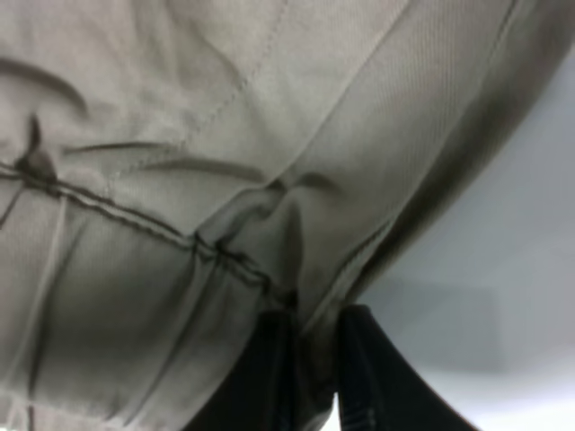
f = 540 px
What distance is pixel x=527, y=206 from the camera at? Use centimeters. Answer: 11.6 cm
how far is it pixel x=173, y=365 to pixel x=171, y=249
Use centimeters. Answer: 2.7 cm
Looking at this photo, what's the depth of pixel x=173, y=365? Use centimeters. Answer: 12.3 cm
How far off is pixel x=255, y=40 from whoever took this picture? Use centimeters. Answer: 10.7 cm
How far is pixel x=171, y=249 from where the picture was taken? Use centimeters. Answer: 11.9 cm
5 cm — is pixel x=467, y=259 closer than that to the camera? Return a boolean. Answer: false
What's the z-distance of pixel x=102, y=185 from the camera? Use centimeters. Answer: 11.6 cm
